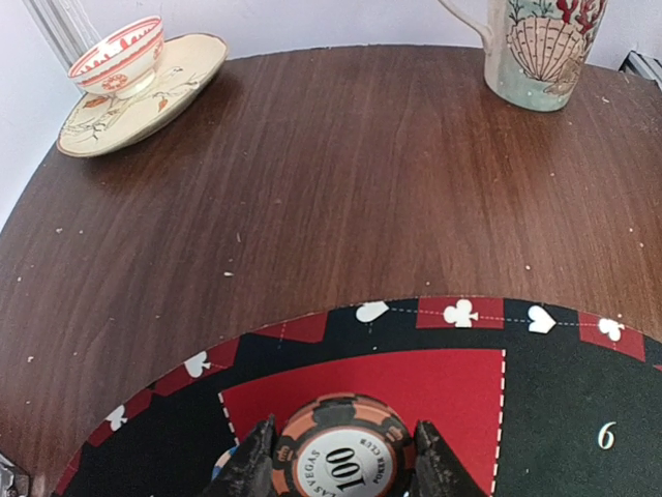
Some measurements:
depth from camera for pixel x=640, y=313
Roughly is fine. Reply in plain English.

Roughly 14 centimeters from the viewpoint.

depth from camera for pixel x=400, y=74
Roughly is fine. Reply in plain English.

Roughly 26 centimeters from the viewpoint.

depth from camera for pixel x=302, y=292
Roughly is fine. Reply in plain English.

Roughly 17 centimeters from the viewpoint.

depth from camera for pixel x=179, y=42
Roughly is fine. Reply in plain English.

Roughly 32 centimeters from the viewpoint.

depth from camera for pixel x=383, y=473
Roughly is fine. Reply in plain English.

Roughly 8 centimeters from the viewpoint.

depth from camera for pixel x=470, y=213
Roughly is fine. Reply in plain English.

Roughly 18 centimeters from the viewpoint.

